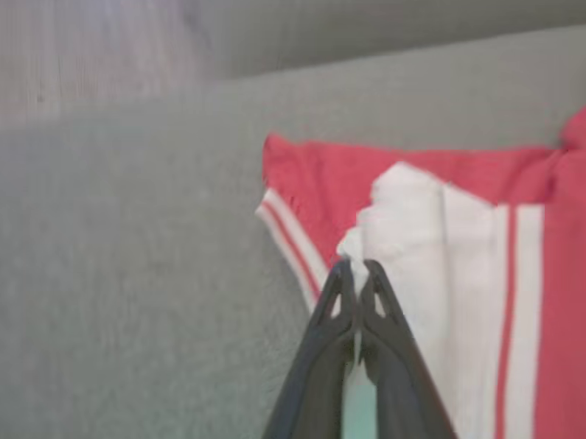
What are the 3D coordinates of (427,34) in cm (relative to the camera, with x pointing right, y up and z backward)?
(15.0, 20.8, -39.4)

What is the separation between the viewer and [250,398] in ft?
0.487

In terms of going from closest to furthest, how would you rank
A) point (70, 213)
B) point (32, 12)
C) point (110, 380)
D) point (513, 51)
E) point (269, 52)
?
1. point (110, 380)
2. point (70, 213)
3. point (513, 51)
4. point (269, 52)
5. point (32, 12)

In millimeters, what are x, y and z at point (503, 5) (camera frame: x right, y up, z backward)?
(248, 257, -401)

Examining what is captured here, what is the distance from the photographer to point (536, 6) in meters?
0.413

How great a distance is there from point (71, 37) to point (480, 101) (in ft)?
2.826

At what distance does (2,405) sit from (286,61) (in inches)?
13.41

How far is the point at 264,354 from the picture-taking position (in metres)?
0.157

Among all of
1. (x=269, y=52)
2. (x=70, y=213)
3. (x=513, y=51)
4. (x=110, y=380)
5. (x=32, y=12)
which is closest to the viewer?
(x=110, y=380)

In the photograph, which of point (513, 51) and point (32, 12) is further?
point (32, 12)

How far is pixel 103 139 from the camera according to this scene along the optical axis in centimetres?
23.1

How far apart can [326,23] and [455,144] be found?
215mm

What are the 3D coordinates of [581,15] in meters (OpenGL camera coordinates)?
(0.392, 0.284, -0.439)

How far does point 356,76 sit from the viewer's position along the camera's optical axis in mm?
255

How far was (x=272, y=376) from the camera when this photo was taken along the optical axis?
0.500ft

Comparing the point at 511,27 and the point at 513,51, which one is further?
the point at 511,27

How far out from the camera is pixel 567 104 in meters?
0.236

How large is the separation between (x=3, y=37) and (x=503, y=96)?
0.974 meters

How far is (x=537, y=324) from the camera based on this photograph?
0.422 ft

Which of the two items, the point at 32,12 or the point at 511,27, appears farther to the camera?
the point at 32,12

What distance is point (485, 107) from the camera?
236mm

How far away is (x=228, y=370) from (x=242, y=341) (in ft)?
0.043

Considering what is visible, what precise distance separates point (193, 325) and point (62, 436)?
0.205 ft
